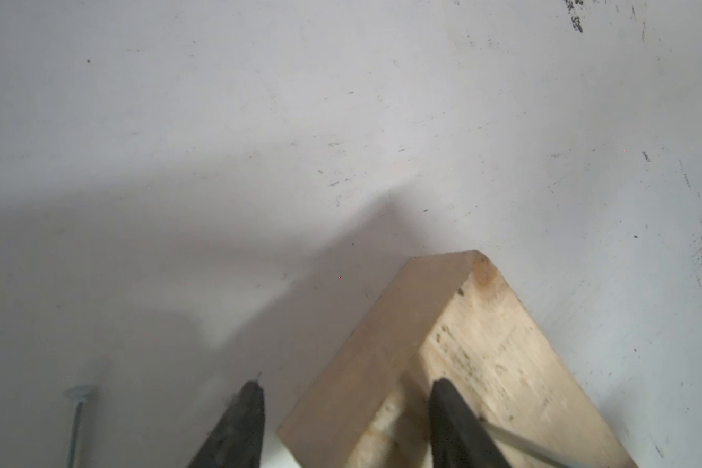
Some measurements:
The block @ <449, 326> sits 4 centimetres from the gripper's fingertips.
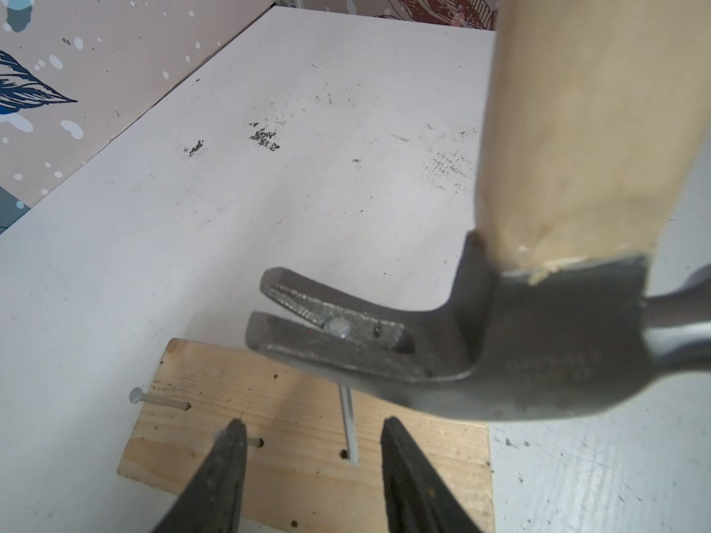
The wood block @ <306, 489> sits 9 centimetres from the gripper's fingertips.
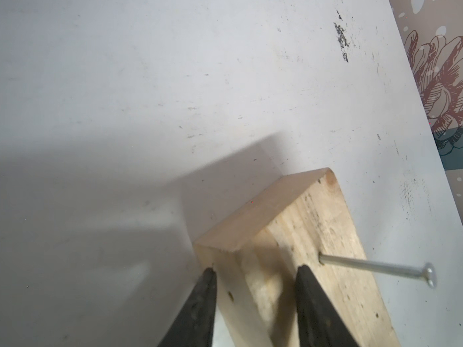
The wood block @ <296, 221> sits 3 centimetres from the gripper's fingertips.
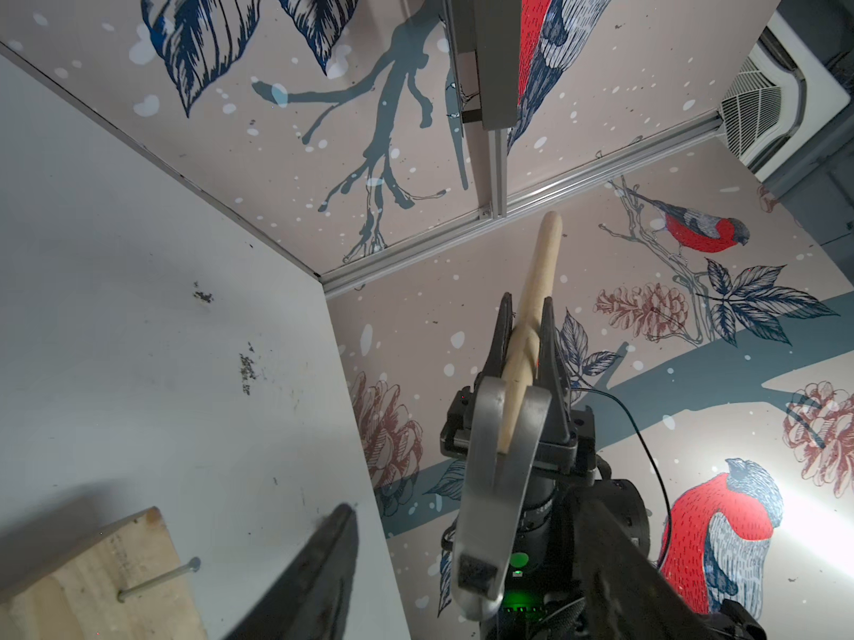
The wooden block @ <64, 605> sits 22 centimetres from the gripper's fingertips.
